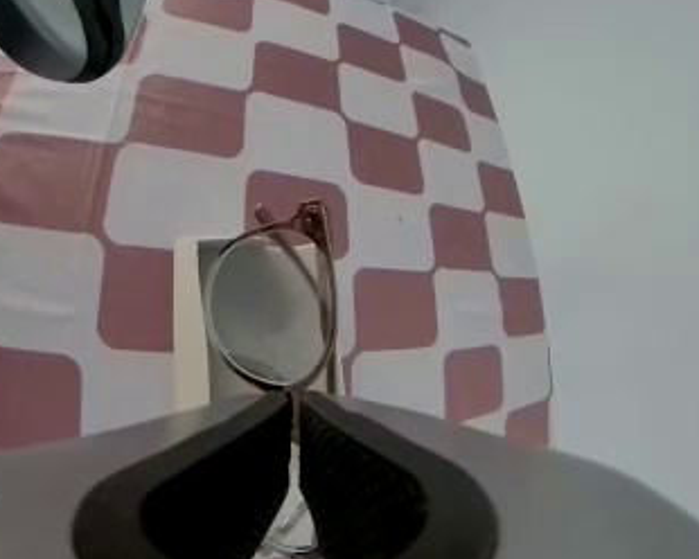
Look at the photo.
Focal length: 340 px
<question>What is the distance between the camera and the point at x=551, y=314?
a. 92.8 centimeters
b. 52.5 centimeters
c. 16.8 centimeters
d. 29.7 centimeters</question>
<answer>a. 92.8 centimeters</answer>
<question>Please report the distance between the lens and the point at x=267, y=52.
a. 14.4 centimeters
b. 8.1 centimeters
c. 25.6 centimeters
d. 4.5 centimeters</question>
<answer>c. 25.6 centimeters</answer>
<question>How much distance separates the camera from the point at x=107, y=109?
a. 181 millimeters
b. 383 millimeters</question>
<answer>a. 181 millimeters</answer>
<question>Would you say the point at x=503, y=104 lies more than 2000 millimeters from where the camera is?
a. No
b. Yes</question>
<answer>a. No</answer>
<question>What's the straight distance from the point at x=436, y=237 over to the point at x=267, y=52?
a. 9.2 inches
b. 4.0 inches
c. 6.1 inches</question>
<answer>a. 9.2 inches</answer>
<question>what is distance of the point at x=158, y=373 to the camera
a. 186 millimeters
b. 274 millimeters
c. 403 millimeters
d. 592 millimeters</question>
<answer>a. 186 millimeters</answer>
